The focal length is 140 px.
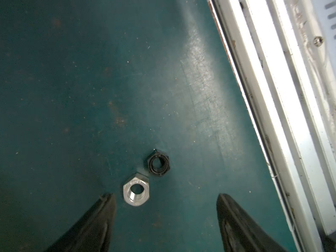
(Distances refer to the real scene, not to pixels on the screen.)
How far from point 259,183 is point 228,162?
43mm

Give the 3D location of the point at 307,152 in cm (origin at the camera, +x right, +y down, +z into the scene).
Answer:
(16.0, 2.8, 16.4)

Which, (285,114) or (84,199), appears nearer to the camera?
(84,199)

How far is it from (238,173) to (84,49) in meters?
0.196

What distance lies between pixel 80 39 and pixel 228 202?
17.3 cm

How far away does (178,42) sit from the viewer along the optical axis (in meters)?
0.141

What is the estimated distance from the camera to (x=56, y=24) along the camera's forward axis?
127 mm

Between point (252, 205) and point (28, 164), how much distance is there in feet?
0.759

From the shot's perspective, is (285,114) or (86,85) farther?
(285,114)

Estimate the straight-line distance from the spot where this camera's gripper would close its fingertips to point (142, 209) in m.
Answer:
0.063

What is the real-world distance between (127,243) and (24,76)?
7.06 inches

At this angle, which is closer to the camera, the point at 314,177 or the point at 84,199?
the point at 84,199

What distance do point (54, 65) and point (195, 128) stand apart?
0.146 m

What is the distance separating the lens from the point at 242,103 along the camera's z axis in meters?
0.153

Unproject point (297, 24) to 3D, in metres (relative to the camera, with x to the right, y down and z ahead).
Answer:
(0.142, -0.104, 0.153)

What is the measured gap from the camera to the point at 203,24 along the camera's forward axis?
0.470ft

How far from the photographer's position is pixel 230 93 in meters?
0.151

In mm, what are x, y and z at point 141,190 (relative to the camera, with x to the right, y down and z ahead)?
(-26, 61, 143)

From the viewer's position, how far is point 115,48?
0.441 ft

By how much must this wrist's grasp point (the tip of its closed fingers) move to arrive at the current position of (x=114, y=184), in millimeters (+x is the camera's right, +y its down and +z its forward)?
(-52, 6, 44)

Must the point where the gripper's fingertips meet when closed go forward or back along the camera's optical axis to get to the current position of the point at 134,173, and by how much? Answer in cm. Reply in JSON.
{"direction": "forward", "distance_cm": 4.6}

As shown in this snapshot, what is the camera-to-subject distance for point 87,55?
0.433ft

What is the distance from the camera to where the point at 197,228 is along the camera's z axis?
15.3cm

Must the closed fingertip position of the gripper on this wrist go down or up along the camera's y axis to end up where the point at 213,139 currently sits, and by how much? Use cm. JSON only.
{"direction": "up", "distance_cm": 3.5}

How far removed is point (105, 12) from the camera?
13.2 cm
